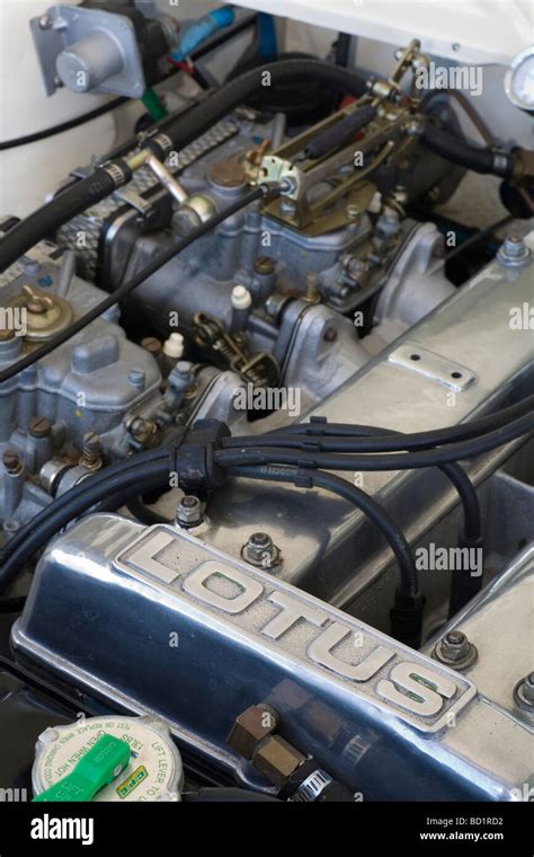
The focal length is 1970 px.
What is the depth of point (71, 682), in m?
0.883
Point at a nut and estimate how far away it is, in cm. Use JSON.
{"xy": [252, 729], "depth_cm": 79.8}
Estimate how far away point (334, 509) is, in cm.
88.6
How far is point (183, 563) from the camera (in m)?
0.840
